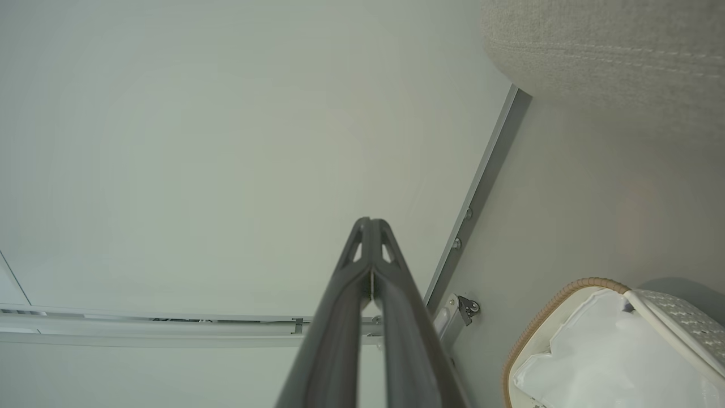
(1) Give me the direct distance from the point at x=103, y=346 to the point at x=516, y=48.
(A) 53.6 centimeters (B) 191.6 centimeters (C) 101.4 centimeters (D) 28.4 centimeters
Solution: C
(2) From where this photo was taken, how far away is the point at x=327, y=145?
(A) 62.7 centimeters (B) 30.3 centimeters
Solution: A
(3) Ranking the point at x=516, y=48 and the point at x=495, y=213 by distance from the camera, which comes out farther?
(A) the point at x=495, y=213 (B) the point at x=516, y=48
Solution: A
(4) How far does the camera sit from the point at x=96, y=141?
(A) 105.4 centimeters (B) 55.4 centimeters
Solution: B
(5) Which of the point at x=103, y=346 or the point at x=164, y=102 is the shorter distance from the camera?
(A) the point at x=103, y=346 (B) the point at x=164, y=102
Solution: B
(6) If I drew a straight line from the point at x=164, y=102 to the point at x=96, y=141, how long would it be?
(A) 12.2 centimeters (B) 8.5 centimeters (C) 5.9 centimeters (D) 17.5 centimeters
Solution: D
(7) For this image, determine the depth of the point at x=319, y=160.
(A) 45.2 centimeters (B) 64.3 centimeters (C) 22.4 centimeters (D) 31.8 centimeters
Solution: B
